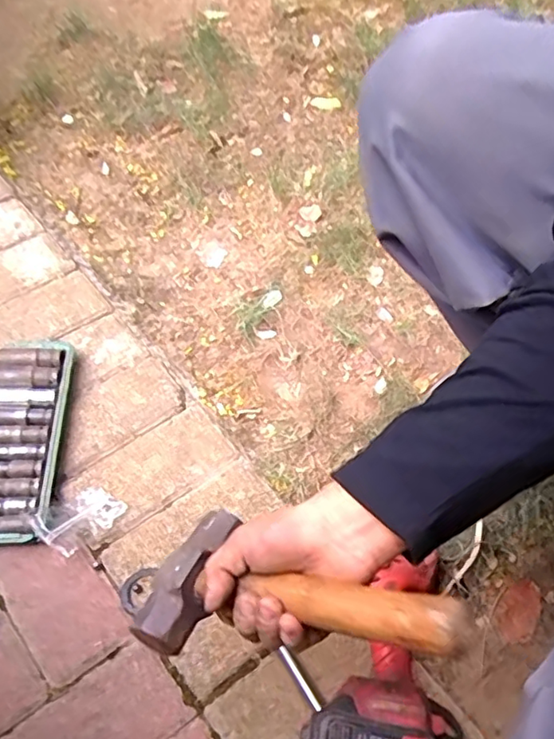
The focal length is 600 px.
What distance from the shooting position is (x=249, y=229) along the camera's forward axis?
0.978 m

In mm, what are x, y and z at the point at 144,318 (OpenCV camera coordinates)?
(-185, -67, 870)

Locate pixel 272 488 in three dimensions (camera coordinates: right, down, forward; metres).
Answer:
(-0.005, 0.143, 0.696)

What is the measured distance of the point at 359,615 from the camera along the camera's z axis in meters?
0.334

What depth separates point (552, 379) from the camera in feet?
1.187

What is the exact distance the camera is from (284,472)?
70.8 cm

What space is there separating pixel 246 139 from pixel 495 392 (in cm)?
84.7

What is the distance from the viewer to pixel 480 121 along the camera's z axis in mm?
399

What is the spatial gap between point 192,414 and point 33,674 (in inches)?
13.08

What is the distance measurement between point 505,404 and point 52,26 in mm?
1341

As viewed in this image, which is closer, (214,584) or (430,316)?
(214,584)

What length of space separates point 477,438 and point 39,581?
1.614 feet

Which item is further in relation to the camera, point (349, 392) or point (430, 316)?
point (430, 316)

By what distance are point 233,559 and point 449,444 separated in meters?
0.172

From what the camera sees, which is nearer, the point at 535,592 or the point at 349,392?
the point at 535,592

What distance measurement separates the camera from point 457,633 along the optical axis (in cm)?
29.4

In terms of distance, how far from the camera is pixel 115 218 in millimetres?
1006

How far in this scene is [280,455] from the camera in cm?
72.4

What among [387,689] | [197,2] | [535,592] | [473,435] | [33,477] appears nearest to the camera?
[473,435]

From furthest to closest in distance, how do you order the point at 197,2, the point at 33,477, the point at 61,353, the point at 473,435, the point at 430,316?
the point at 197,2 → the point at 430,316 → the point at 61,353 → the point at 33,477 → the point at 473,435

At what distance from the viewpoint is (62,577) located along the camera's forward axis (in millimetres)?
629

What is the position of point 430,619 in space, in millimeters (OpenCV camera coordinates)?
(82, 134, 303)

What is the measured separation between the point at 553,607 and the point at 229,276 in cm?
62.3
